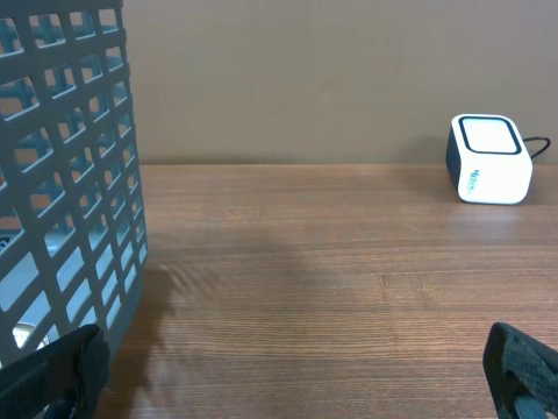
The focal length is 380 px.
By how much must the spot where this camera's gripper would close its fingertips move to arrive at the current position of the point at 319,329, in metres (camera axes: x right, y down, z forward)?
(0.031, 0.069, 0.227)

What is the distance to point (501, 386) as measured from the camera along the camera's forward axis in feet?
0.279

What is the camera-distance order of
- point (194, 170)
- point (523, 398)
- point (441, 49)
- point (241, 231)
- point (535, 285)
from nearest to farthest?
point (523, 398)
point (535, 285)
point (241, 231)
point (441, 49)
point (194, 170)

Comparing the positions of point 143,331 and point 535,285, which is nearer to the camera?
point 143,331

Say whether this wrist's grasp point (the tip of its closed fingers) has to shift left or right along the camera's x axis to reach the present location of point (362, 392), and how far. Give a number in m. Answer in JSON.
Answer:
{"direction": "right", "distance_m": 0.057}

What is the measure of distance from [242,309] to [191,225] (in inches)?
6.52

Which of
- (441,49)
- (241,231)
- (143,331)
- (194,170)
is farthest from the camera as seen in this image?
(194,170)

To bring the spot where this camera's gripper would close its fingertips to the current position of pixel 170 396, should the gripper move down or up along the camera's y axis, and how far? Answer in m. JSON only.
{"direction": "down", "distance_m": 0.101}

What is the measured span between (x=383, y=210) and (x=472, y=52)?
27.7 centimetres

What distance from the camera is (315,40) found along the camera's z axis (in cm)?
54.4

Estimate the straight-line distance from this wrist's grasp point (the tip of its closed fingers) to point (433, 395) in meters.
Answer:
0.223

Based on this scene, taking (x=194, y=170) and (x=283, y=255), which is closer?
(x=283, y=255)

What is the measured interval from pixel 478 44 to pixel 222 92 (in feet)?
1.268

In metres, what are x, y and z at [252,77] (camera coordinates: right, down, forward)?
(-0.040, -0.201, 0.578)

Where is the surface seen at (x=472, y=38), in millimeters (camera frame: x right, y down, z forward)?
(279, -246, 528)

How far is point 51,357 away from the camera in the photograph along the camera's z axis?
0.078 metres

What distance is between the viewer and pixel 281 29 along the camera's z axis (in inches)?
21.31

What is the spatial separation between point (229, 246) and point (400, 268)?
19.0 cm

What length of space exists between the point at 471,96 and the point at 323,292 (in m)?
0.417

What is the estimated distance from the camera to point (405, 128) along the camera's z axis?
0.602 meters

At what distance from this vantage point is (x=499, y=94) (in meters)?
0.565

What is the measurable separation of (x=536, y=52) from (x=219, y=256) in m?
0.536

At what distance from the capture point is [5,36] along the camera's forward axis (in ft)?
0.889

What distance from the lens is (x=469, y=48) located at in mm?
534

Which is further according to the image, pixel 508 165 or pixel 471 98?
pixel 471 98

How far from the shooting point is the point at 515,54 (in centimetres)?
53.3

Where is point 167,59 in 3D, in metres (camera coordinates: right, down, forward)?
(-0.166, -0.224, 0.573)
